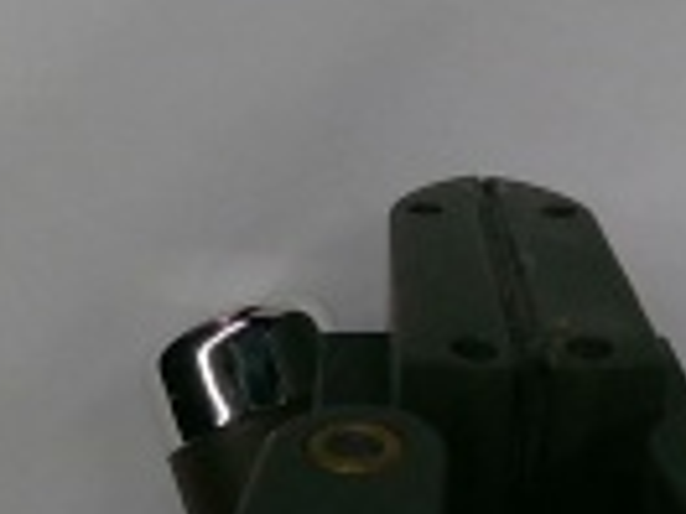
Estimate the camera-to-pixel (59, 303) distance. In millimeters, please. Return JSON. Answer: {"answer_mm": 124}
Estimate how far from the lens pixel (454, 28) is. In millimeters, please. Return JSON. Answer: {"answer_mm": 126}
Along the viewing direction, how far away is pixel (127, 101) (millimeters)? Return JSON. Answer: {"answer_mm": 129}
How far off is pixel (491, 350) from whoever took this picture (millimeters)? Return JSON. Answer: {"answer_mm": 81}
